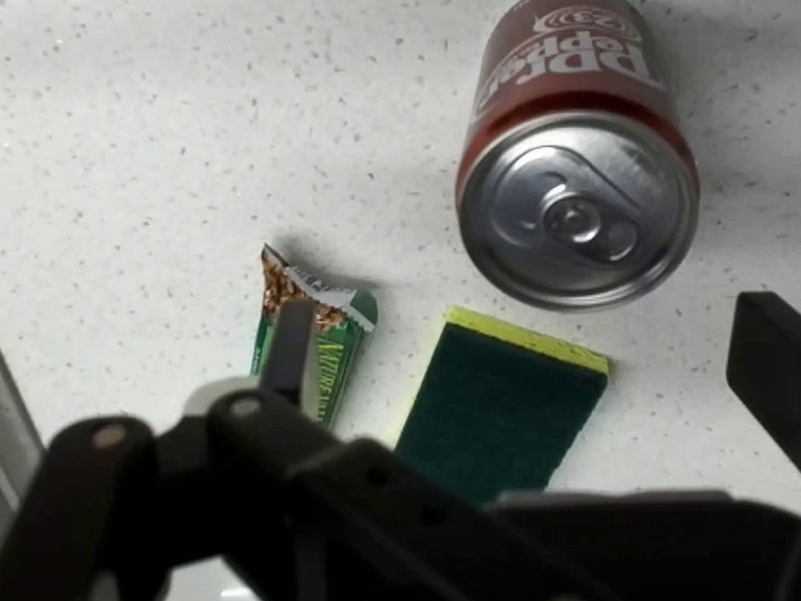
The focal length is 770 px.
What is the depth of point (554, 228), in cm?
17.2
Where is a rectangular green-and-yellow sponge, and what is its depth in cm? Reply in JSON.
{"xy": [515, 382], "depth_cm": 32.7}
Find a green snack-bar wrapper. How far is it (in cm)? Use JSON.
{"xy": [346, 319], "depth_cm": 31.6}
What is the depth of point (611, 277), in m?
0.176
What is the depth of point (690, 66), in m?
0.256
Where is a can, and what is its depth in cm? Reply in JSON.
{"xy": [576, 176], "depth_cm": 16.5}
